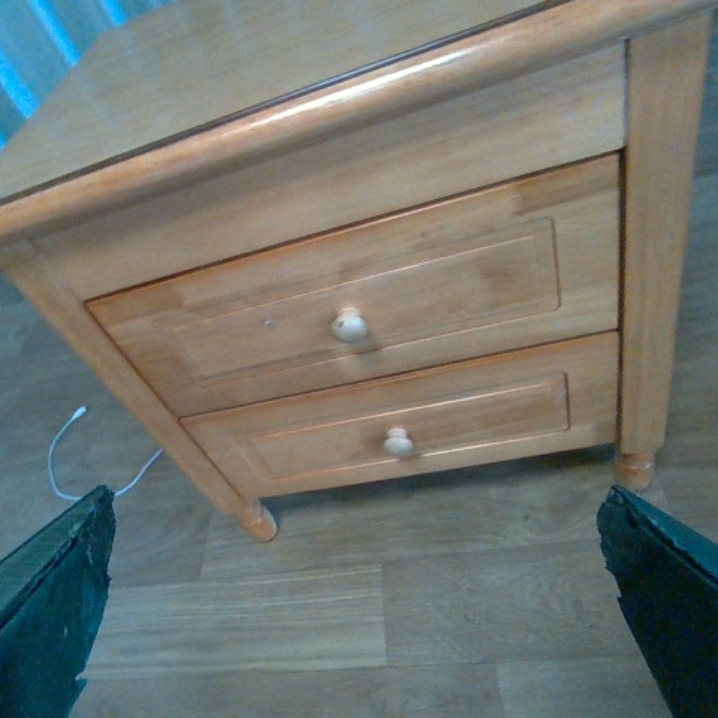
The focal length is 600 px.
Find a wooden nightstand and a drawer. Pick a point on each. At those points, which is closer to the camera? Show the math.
Wooden nightstand: pixel (352, 240), depth ≈ 39.5 cm
Drawer: pixel (542, 400), depth ≈ 50.3 cm
Depths: 39.5 < 50.3
Closer to the camera: wooden nightstand
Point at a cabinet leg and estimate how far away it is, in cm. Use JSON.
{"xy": [634, 467], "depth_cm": 58.2}
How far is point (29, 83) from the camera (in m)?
1.299
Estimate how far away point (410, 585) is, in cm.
63.5
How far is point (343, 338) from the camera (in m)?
0.435
